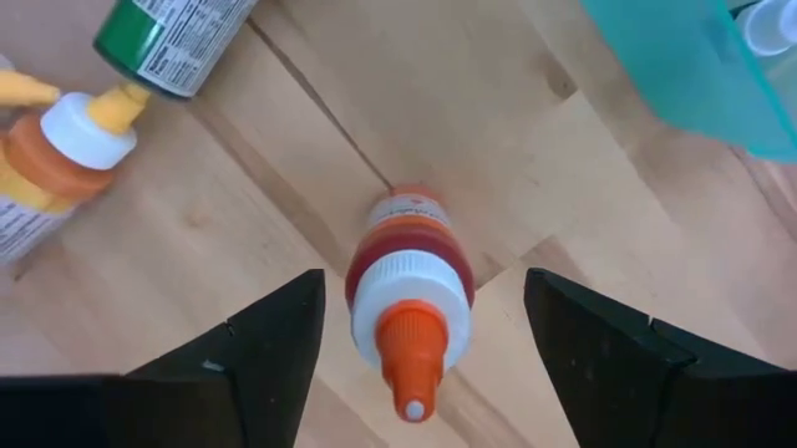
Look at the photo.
Estimate how far the orange bottle seen at column 409, row 293 sits to the left or right of the gripper tips.
0.8 centimeters left, roughly.
Work out how far the orange bottle seen at column 409, row 293 is from the camera's viewpoint.
Maybe 9.7 centimeters.
